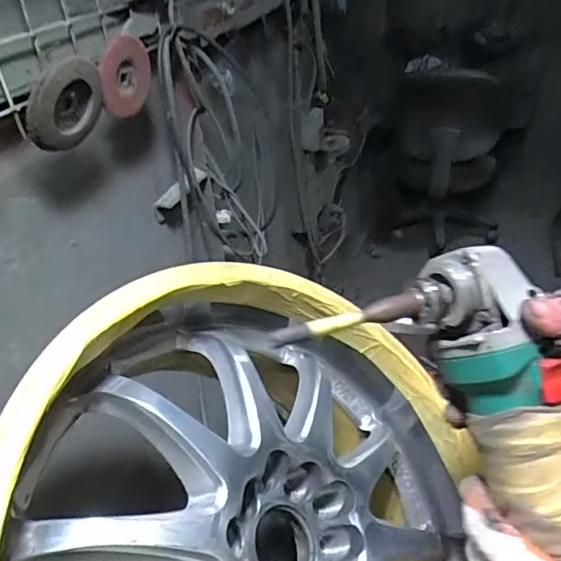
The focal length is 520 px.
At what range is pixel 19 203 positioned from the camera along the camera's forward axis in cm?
57.7

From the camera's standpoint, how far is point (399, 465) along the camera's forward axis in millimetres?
601

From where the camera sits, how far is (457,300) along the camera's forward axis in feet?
1.107

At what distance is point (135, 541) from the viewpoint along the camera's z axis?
351 mm

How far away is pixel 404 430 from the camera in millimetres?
611

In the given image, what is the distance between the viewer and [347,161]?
1.720 meters

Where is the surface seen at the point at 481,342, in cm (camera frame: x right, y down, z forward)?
(12.3, 3.8, 32.1)

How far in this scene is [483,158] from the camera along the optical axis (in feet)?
6.228

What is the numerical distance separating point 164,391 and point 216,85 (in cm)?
50.8

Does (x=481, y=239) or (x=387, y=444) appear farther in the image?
(x=481, y=239)

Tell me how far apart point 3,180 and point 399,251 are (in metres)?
1.741

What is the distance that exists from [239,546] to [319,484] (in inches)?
3.52

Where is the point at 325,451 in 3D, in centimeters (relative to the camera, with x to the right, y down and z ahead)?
(4.1, 15.6, 47.7)

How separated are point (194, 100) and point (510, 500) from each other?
0.661 metres

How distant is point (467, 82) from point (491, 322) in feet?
4.954

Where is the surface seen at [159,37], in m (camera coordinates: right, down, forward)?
(-0.156, -0.314, 0.679)

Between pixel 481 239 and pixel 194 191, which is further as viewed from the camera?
pixel 481 239

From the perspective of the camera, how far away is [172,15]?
69.5 cm

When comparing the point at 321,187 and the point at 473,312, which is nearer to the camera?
the point at 473,312

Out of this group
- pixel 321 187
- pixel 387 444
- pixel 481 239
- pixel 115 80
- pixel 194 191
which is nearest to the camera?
pixel 387 444

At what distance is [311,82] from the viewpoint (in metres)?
1.282

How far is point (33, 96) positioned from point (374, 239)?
1.680m

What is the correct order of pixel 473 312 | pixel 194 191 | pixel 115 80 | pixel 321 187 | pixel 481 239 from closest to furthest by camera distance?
pixel 473 312 < pixel 115 80 < pixel 194 191 < pixel 321 187 < pixel 481 239
